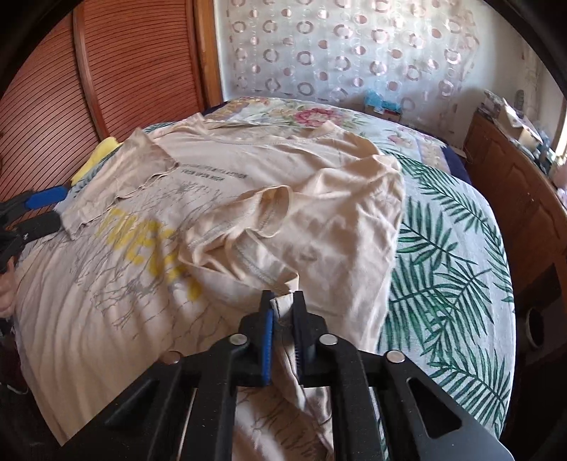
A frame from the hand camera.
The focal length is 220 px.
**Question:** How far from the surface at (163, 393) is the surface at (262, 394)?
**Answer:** 7.2 cm.

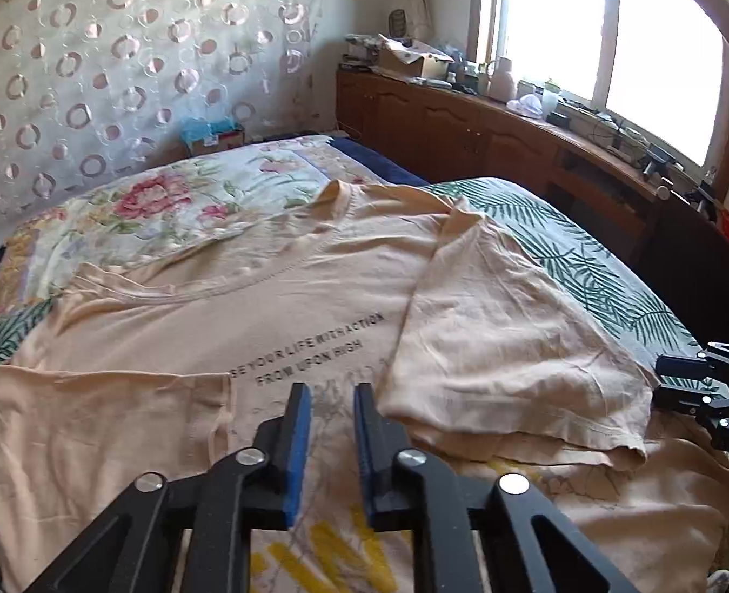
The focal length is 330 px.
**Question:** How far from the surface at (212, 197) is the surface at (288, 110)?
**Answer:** 125.4 cm.

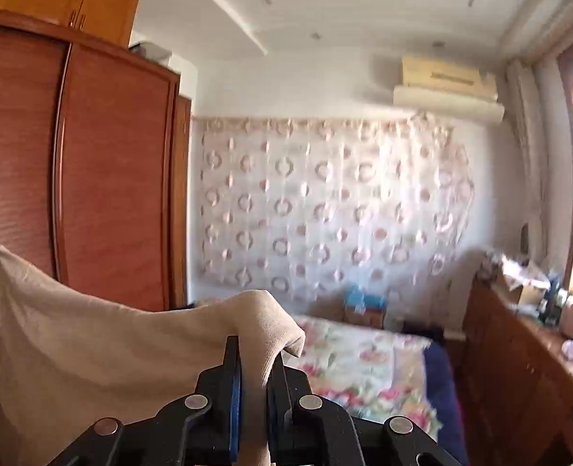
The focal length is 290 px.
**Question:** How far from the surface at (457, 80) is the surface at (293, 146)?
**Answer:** 144.4 cm.

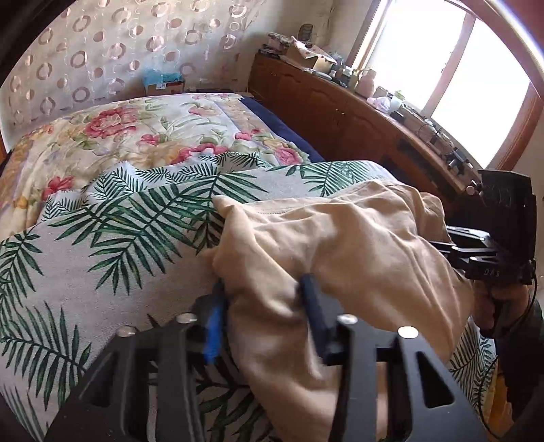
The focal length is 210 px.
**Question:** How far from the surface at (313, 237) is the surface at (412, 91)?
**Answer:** 176.3 cm.

